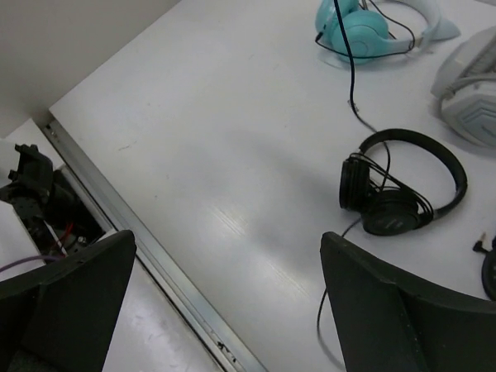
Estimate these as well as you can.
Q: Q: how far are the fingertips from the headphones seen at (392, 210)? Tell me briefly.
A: The separation between the fingertips and the headphones seen at (392, 210) measures 303 mm.
